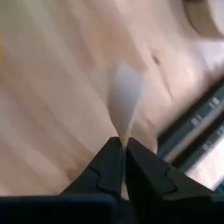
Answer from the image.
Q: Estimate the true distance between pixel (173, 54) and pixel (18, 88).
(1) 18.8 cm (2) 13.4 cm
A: 1
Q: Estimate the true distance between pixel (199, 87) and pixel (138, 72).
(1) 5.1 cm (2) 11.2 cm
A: 2
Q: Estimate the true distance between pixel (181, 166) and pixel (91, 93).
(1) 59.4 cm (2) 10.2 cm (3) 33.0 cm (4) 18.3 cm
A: 4
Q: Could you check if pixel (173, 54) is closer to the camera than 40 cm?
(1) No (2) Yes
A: 2
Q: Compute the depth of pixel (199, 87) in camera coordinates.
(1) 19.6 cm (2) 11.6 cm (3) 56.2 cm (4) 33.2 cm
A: 4
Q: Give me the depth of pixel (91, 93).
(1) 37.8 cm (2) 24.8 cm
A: 2
